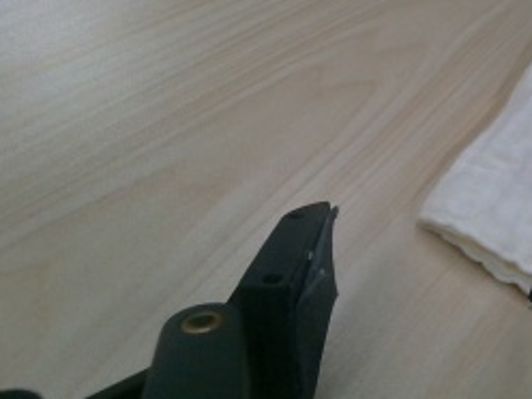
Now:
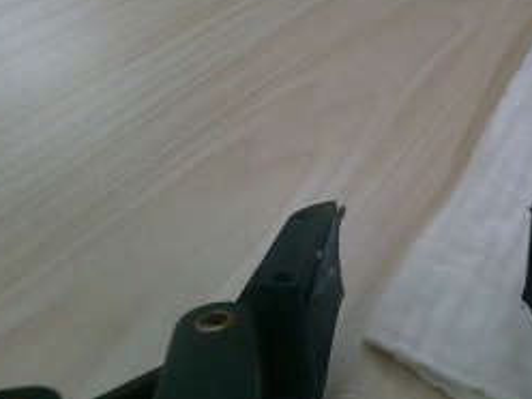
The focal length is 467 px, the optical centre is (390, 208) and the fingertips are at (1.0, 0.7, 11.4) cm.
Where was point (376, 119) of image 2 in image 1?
[427, 62]
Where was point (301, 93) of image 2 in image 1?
[364, 36]
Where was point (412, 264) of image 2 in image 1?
[460, 167]
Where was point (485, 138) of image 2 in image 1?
[523, 82]
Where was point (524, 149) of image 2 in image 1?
out of view
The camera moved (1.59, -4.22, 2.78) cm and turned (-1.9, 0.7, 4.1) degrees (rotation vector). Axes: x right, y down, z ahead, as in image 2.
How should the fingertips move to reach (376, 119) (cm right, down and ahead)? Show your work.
Match in image 1: (427, 62)
Lens distortion: small
Corrected for the turn = (427, 62) rotated by (1.9, -0.7, -4.1) degrees = (410, 43)
Disparity in y = 43 − 119 = -76 px
Pixels from centre = 43 − 208 = -165 px
Depth = (focal length × move down − pixels from centre × move ahead) ÷ disparity = (467 × (-4.22) − (-165) × 2.78) ÷ (-76) = (-1970.74 − (-458.7)) ÷ (-76) = -1512.04 ÷ (-76) = 19.9 cm
Right of the camera = (x − centre x) × depth ÷ focal length = (376 − 390) × 19.9 ÷ 467 = -0.6 cm
Down from the camera = (y − centre y) × depth ÷ focal length = (119 − 208) × 19.9 ÷ 467 = -3.8 cm
From the fingertips = (right, down, depth) − fingertips = (-0.6, -3.8, 19.9) − (1.0, 0.7, 11.4) = (-1.6, -4.5, 8.5) cm
Is that point where the fingertips would close? no
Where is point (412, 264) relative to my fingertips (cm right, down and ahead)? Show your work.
Match in image 1: (460, 167)
Lens distortion: small
Corrected for the turn = (460, 167) rotated by (1.9, -0.7, -4.1) degrees = (451, 147)
Disparity in y = 147 − 264 = -117 px
Pixels from centre = 147 − 208 = -61 px
Depth = (focal length × move down − pixels from centre × move ahead) ÷ disparity = (467 × (-4.22) − (-61) × 2.78) ÷ (-117) = (-1970.74 − (-169.58)) ÷ (-117) = -1801.16 ÷ (-117) = 15.4 cm
Right of the camera = (x − centre x) × depth ÷ focal length = (412 − 390) × 15.4 ÷ 467 = 0.7 cm
Down from the camera = (y − centre y) × depth ÷ focal length = (264 − 208) × 15.4 ÷ 467 = 1.8 cm
From the fingertips = (right, down, depth) − fingertips = (0.7, 1.8, 15.4) − (1.0, 0.7, 11.4) = (-0.3, 1.1, 4.0) cm
Is that point where the fingertips would close? no
